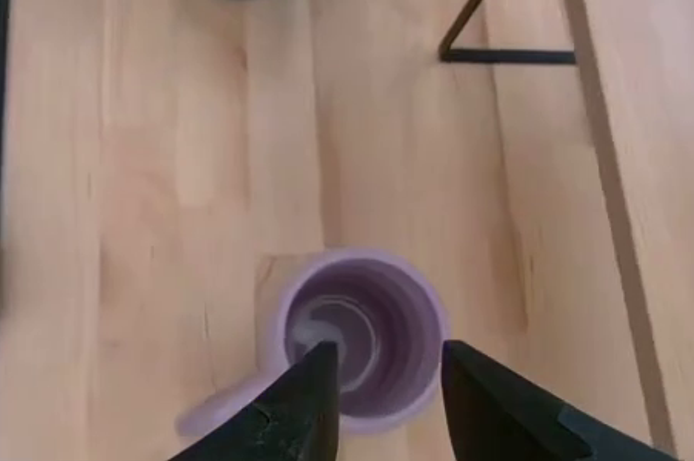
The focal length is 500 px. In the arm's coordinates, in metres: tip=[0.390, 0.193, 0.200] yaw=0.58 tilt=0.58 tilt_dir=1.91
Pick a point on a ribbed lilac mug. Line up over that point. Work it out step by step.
Ribbed lilac mug: at (357, 301)
Spot straight below the gripper: (312, 372)
Offset right in the image ≈ 0.025 m
Offset up in the image ≈ 0.042 m
Image right, in the arm's axes = (cos(yaw), sin(yaw)) = (cos(0.58), sin(0.58)) = (0.836, 0.548)
Image up, in the arm's axes = (-sin(yaw), cos(yaw)) = (-0.548, 0.836)
Move = offset right × image right + offset up × image up = 0.025 × (0.836, 0.548) + 0.042 × (-0.548, 0.836) = (-0.002, 0.049) m
Target = tip + move = (0.390, 0.193) + (-0.002, 0.049) = (0.388, 0.242) m
Distance to move = √((-0.002)² + 0.049²) = 0.049 m
Lined up before the move (within 0.02 m)? 0.049 ≥ 0.02, so no
